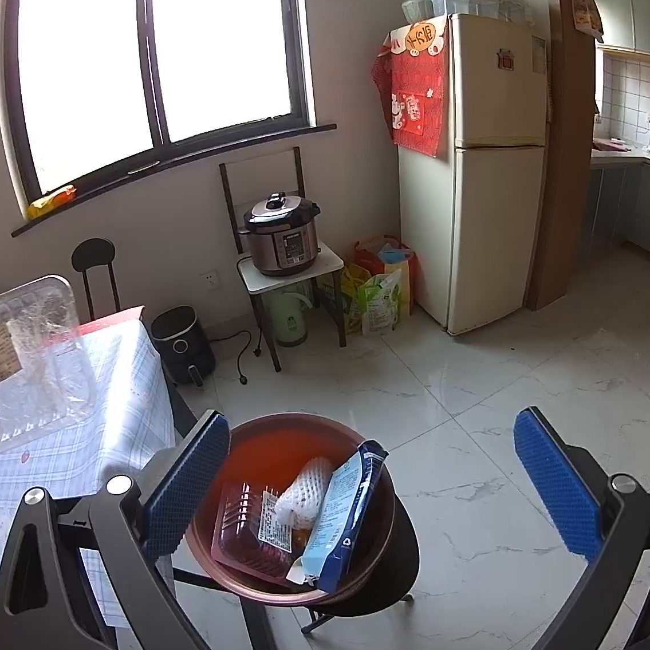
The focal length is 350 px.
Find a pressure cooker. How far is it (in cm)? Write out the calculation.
Pixel: (282, 236)
Endpoints: (244, 234), (316, 234)
Apparent size = 316 − 244 = 72 px
Actual size ≈ 26.9 cm
Depth = focal length × actual size / apparent size = 350 × 26.9 / 72 = 130.8 cm
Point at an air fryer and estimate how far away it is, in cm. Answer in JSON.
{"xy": [182, 345], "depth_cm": 134.9}
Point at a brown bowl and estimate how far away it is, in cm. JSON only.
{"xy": [285, 422], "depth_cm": 45.2}
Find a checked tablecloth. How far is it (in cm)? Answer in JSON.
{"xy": [113, 387], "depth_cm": 44.1}
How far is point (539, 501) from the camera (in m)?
0.92
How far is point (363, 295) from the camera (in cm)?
153.5
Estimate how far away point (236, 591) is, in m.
0.26
